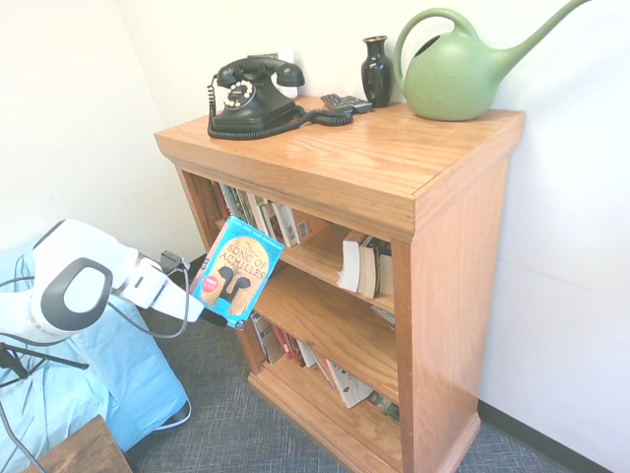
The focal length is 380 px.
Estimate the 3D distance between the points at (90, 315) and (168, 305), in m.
0.113
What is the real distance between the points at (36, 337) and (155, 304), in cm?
17.9
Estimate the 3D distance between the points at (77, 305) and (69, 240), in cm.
10.3
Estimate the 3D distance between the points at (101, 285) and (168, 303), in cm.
10.3
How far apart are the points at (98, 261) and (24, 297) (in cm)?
13.4
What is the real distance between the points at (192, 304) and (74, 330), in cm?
17.2
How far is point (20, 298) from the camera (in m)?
0.613
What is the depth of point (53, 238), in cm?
57.6
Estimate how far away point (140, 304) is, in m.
0.618
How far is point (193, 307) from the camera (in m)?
0.655
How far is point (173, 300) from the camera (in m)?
0.637
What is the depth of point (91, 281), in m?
0.579
